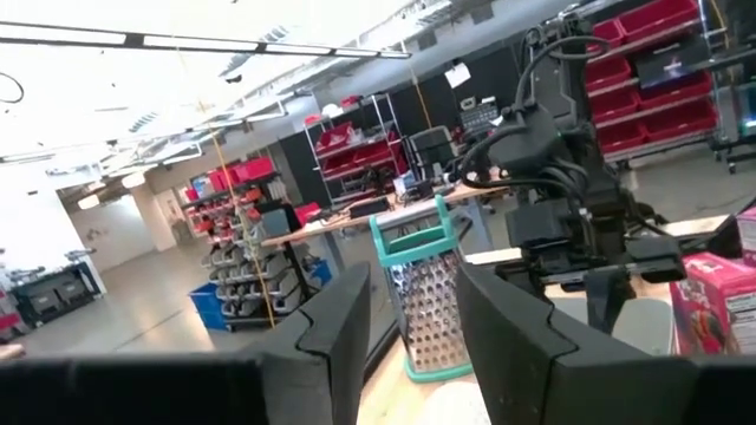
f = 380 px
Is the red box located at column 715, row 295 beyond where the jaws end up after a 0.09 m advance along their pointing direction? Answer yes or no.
Yes.
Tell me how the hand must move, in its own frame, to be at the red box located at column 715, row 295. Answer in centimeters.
29.7 cm right, then 13.3 cm down, then 20.7 cm forward.
